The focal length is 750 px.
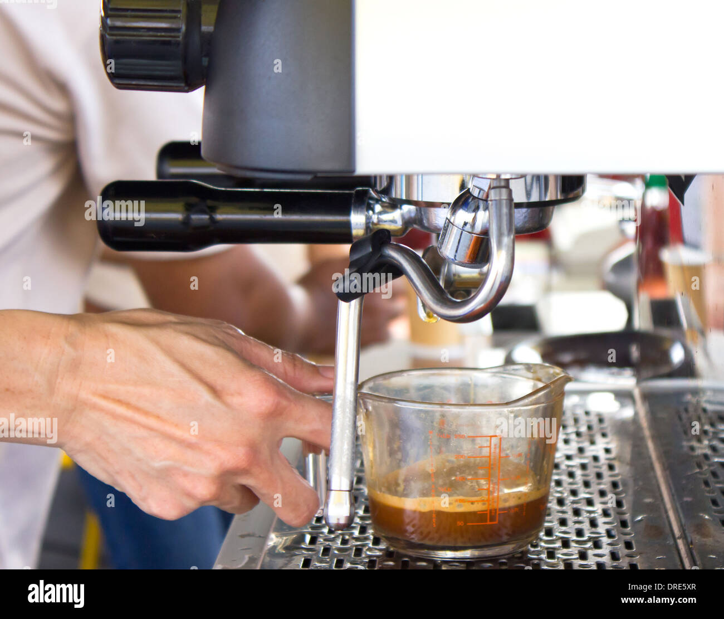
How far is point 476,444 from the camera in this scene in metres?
0.43

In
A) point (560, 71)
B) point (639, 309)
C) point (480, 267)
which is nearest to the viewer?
point (560, 71)

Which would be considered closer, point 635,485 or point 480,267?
point 480,267

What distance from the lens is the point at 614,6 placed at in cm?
28

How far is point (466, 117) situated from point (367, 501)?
33 centimetres

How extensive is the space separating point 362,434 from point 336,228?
0.43 ft

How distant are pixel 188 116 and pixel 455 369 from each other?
51 centimetres

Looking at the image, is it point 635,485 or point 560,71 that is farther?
point 635,485

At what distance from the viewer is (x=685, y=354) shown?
2.16 ft

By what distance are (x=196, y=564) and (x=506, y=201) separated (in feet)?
2.80

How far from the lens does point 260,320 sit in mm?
1040

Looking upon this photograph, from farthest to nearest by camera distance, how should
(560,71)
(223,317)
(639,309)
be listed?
(223,317) > (639,309) > (560,71)

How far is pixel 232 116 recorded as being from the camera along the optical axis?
318mm

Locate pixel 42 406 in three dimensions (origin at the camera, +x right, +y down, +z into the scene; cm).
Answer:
(-18, 6, 43)

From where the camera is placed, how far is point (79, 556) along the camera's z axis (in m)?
1.77

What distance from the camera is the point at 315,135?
1.00ft

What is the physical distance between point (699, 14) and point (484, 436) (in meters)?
0.24

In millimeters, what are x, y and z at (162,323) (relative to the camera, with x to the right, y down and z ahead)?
(-118, 9, 442)

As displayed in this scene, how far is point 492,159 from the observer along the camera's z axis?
30cm

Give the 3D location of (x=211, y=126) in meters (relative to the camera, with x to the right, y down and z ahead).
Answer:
(-0.07, -0.08, 0.33)

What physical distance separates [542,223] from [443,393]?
0.54 feet

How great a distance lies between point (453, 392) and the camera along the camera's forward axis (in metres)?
0.50
